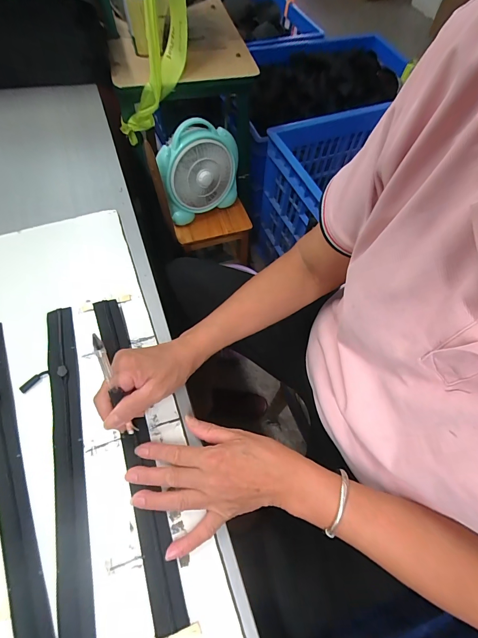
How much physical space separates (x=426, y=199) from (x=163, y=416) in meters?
0.332

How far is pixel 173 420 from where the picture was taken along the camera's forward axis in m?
0.373

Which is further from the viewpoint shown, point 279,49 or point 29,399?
point 279,49

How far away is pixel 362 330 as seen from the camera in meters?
0.301

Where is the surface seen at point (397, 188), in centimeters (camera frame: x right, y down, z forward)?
(11.8, -9.8, 23.8)

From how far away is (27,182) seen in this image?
1.931 ft

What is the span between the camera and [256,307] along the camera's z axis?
15.57 inches

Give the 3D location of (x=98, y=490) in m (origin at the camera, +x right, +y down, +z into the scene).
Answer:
(-0.148, 0.179, 0.334)

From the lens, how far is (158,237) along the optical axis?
118.9 cm

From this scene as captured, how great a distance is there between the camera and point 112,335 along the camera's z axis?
40.5cm

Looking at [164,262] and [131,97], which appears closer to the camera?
[164,262]

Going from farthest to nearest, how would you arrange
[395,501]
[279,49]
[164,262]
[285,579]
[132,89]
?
[279,49], [132,89], [164,262], [285,579], [395,501]

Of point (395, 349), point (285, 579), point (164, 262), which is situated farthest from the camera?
point (164, 262)

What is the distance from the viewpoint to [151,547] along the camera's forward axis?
31.5cm

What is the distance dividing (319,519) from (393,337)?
19.1cm

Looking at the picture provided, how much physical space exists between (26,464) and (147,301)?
23.7 cm

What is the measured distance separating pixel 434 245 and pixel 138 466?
1.112ft

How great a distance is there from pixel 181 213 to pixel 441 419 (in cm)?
80.2

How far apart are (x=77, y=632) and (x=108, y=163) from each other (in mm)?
642

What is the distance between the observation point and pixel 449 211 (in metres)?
0.212

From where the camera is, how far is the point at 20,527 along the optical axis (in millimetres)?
316

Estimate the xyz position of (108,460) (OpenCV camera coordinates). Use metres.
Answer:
(-0.143, 0.154, 0.349)

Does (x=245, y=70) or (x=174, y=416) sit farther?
(x=245, y=70)
